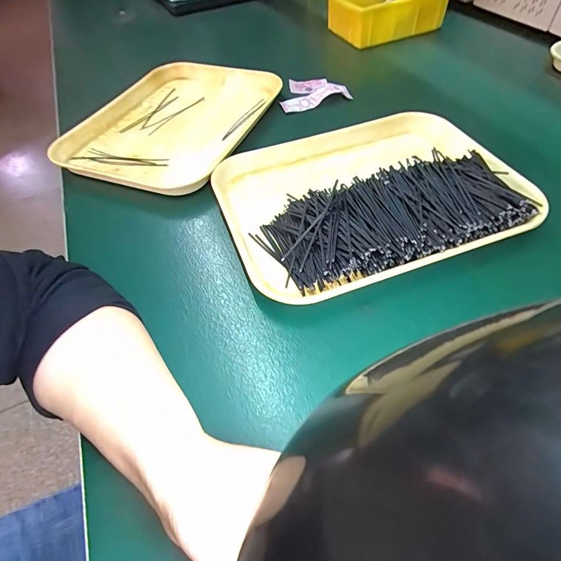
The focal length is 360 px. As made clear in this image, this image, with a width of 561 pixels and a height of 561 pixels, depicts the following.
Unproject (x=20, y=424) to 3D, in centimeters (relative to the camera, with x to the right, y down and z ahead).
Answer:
(-75.4, 41.7, 103.4)

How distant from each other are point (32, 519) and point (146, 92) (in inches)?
22.95

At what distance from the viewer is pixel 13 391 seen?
1.080 metres

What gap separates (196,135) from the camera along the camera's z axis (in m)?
0.519

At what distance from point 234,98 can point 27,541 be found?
58.3 cm

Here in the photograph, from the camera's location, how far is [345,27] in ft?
2.110

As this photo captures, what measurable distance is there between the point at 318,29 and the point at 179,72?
0.619 metres

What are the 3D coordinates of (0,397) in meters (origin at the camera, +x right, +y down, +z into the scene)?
(-0.847, 0.354, 1.079)

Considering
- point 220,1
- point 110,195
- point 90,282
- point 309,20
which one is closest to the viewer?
point 90,282

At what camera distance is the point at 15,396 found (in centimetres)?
109.1

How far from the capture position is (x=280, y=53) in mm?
1094

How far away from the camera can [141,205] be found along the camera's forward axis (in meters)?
0.439

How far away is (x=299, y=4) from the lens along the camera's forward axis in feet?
3.080

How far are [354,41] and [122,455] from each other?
723mm

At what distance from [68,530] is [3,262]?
28.7cm

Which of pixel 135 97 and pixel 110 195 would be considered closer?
pixel 110 195

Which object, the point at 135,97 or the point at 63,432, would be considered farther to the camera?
the point at 63,432

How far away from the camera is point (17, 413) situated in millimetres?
1061

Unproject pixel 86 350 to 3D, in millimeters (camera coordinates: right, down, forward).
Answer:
(-130, 46, 237)

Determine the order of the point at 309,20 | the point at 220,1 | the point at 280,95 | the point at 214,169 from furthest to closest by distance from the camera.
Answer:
1. the point at 309,20
2. the point at 220,1
3. the point at 280,95
4. the point at 214,169

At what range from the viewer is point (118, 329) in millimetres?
249

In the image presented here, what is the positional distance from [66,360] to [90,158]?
0.342 m

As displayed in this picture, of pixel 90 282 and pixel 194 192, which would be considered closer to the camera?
pixel 90 282
